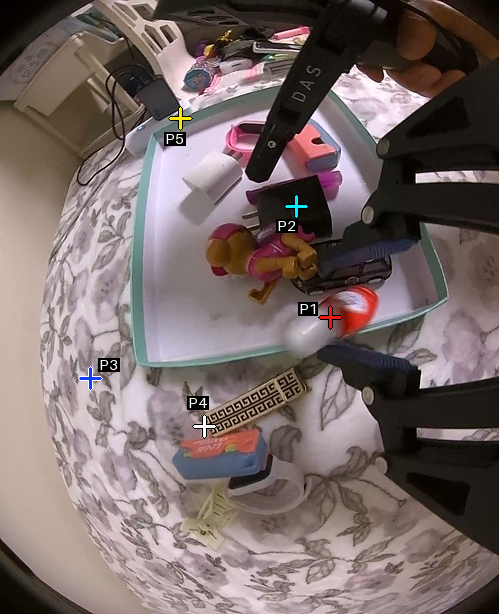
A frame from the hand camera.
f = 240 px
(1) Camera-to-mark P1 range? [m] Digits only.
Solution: 0.115
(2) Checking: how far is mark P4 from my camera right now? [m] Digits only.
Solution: 0.169
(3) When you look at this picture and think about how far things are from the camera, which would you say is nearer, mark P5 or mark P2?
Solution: mark P2
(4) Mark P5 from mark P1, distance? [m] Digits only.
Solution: 0.298
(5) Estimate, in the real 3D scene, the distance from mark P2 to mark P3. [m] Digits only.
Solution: 0.273
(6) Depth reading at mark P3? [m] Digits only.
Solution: 0.207
